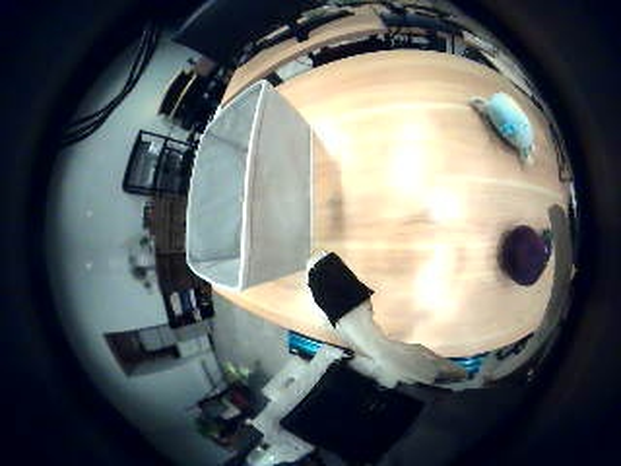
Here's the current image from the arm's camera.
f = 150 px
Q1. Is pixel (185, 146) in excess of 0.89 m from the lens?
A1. Yes.

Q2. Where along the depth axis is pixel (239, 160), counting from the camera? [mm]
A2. Estimated at 376 mm.

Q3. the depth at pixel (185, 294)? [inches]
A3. Maybe 65.4 in.

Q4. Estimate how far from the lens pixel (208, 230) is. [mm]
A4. I'd say 309 mm.

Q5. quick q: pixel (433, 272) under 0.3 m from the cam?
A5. Yes.

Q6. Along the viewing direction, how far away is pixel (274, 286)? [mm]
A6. Close to 339 mm.

